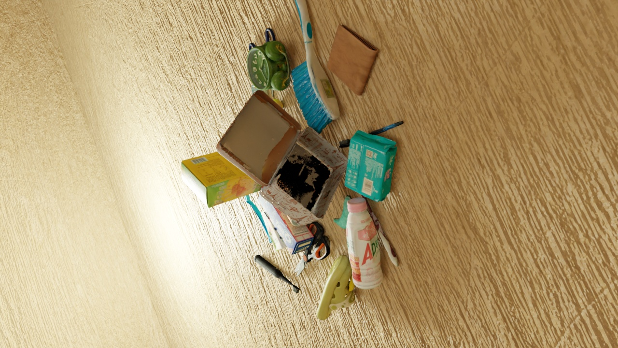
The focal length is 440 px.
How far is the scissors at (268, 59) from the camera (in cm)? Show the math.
Opposite edges: (266, 28), (275, 90)
Real size across the line of sight ≈ 15.9 cm
Apparent size = sqrt((275 - 266)^2 + (90 - 28)^2) = 63 px
Distance from the camera = focal length * real size / apparent size = 440 * 15.9 / 63 = 111.0 cm
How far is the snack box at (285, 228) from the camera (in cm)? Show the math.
Opposite edges: (259, 195), (297, 253)
Real size across the line of sight ≈ 18.4 cm
Apparent size = sqrt((297 - 259)^2 + (253 - 195)^2) = 69 px
Distance from the camera = focal length * real size / apparent size = 440 * 18.4 / 69 = 117.3 cm
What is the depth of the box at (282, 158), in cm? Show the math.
Opposite edges: (233, 120), (331, 199)
Real size across the line of sight ≈ 26.5 cm
Apparent size = sqrt((331 - 233)^2 + (199 - 120)^2) = 126 px
Distance from the camera = focal length * real size / apparent size = 440 * 26.5 / 126 = 92.5 cm
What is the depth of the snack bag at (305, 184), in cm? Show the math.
Opposite edges: (305, 161), (310, 192)
Real size across the line of sight ≈ 7.8 cm
Apparent size = sqrt((310 - 305)^2 + (192 - 161)^2) = 31 px
Distance from the camera = focal length * real size / apparent size = 440 * 7.8 / 31 = 110.7 cm
